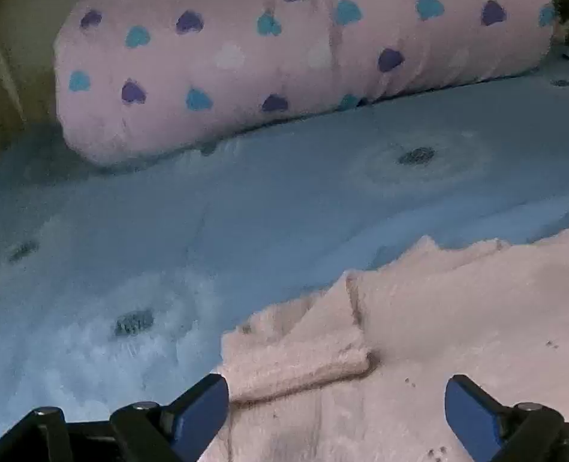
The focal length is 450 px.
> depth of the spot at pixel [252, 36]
about 63 centimetres
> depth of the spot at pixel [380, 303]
about 29 centimetres
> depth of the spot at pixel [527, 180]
about 40 centimetres
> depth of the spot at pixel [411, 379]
about 21 centimetres
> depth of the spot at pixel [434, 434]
about 18 centimetres
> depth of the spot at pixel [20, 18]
about 113 centimetres
